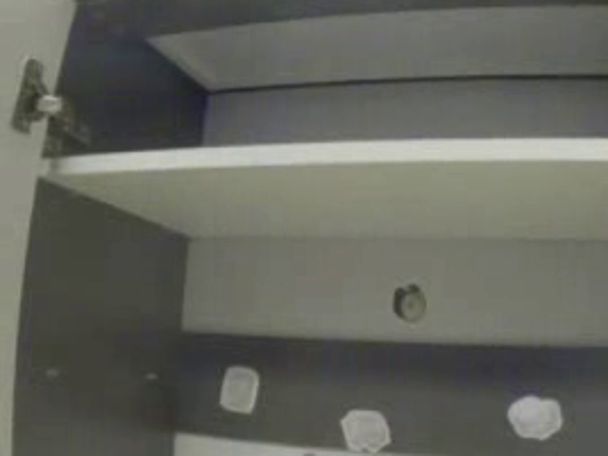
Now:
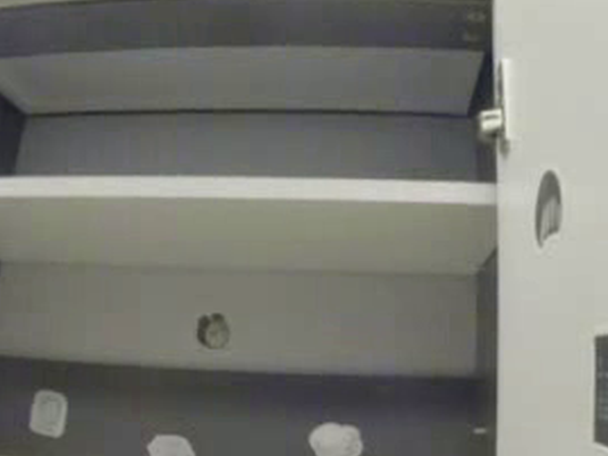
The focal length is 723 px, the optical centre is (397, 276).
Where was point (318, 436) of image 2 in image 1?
[517, 410]
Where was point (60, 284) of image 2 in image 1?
[250, 258]
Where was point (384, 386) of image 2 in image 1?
[584, 358]
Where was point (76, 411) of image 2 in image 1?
[268, 387]
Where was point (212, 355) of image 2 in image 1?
[407, 327]
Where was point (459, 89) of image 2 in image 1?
out of view
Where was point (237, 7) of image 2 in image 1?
out of view
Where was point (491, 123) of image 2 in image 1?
out of view
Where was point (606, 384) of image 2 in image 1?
out of view
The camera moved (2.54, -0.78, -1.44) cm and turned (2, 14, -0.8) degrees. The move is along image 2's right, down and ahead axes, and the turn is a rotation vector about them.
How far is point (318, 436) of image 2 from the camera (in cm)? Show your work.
In image 1: (517, 410)
Lens distortion: too large to triangulate
Estimated depth ≈ 70.8 cm
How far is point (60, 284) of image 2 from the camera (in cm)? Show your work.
In image 1: (250, 258)
Lens distortion: too large to triangulate
Estimated depth ≈ 71.3 cm
